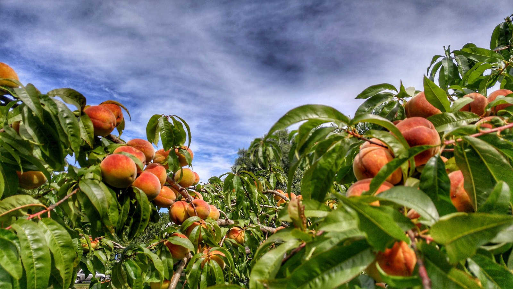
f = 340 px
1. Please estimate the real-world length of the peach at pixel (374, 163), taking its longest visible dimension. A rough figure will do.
Maybe 7cm.
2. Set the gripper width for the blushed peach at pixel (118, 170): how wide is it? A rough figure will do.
It measures about 7cm.
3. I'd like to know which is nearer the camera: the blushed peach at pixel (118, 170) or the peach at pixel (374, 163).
The closer one is the peach.
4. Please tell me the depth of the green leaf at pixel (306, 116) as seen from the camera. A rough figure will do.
41cm from the camera.
